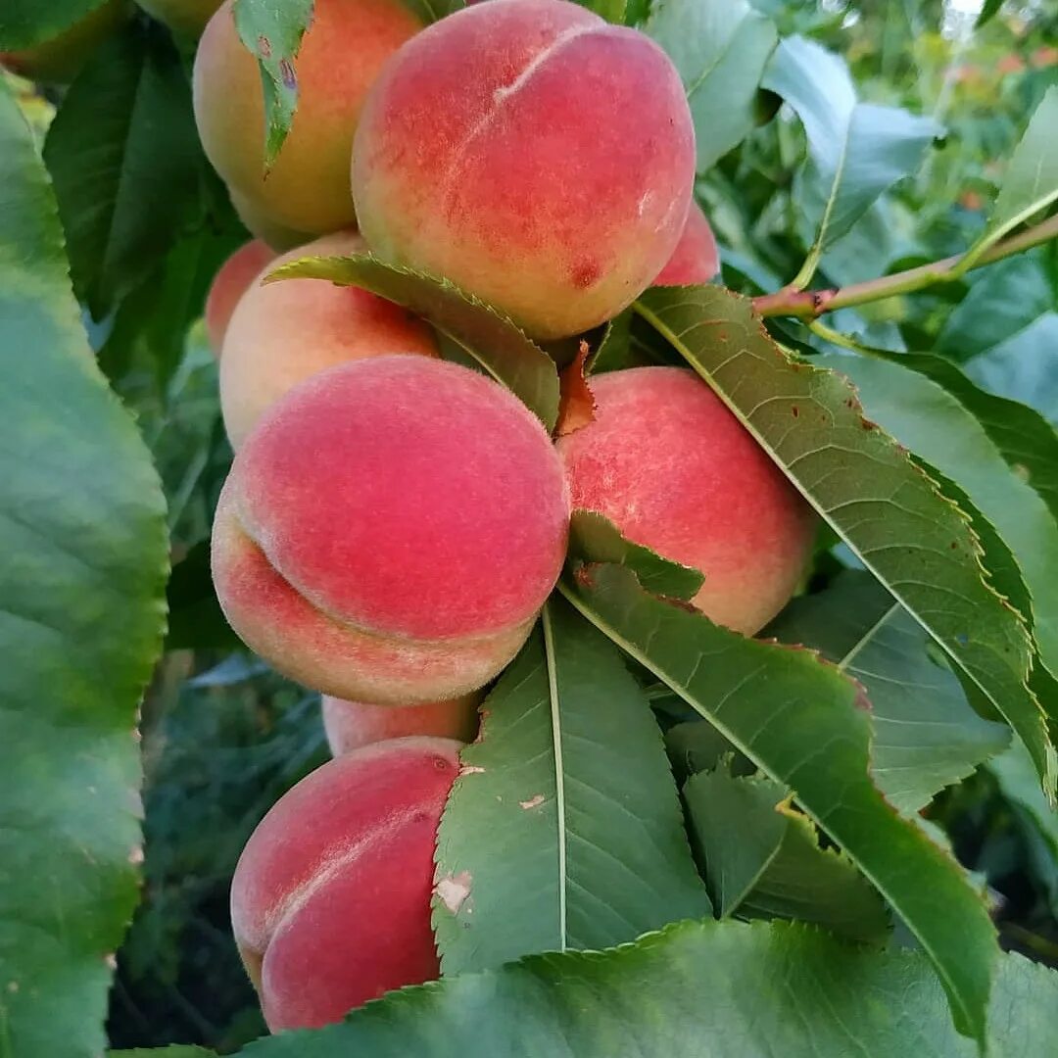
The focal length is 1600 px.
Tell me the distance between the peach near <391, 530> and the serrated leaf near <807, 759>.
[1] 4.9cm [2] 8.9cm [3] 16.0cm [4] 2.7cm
2
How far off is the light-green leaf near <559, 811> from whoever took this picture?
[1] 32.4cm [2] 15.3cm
1
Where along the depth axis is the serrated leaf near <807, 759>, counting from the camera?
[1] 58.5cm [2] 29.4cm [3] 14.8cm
2
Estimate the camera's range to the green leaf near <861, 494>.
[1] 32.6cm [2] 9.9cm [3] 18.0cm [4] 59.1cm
1
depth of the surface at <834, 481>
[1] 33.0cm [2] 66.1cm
1
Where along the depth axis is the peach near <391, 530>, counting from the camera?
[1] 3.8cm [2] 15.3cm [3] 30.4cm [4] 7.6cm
3
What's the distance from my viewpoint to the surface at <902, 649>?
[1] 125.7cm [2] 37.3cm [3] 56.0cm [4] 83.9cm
2
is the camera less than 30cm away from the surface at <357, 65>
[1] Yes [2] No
2
